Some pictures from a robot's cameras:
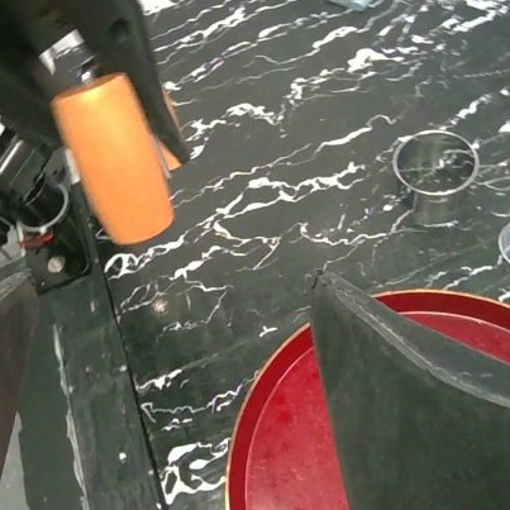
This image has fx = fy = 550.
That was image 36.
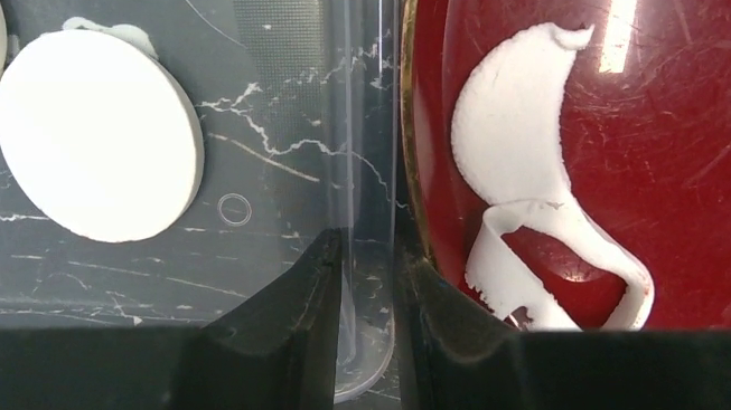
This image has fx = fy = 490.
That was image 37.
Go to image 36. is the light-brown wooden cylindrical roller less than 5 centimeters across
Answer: Yes
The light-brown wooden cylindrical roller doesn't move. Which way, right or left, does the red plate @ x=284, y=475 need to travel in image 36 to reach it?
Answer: left
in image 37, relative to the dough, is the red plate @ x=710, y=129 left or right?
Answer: right
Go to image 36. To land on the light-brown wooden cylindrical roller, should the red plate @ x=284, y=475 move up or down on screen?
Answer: up
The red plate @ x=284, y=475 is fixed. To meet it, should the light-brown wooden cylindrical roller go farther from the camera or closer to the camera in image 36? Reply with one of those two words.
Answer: farther
